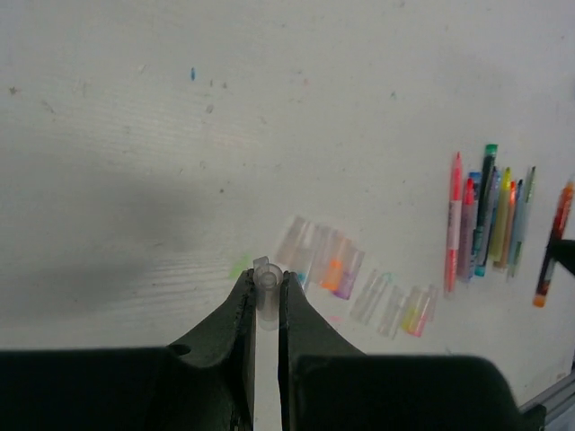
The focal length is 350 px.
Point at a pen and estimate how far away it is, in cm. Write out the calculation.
Pixel: (454, 220)
Edge pixels: (448, 295), (459, 153)
Size in pixels = √((459 - 448)² + (295 - 153)²) = 142 px
Real size ≈ 14.3 cm
Distance = focal length · real size / size in pixels = 350 · 14.3 / 142 = 35.2 cm
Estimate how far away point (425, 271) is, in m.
0.33
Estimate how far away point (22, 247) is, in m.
0.15
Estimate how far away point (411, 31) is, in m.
0.27
